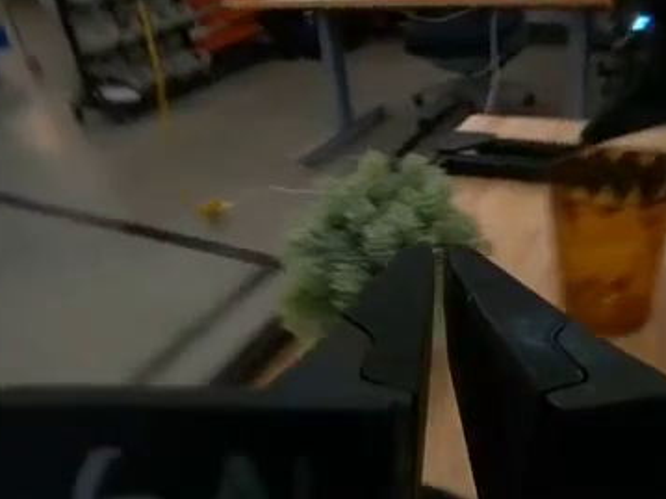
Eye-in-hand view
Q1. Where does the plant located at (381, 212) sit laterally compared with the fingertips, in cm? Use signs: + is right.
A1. -1.8

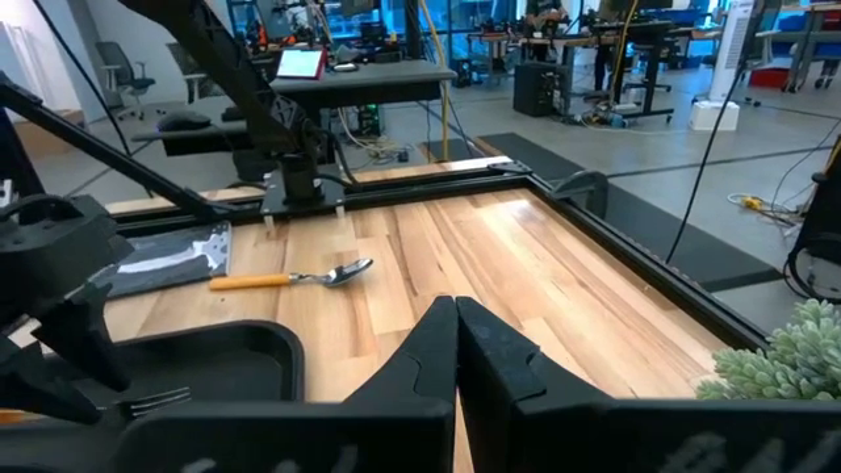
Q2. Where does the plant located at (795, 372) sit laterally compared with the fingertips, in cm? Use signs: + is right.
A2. 16.1

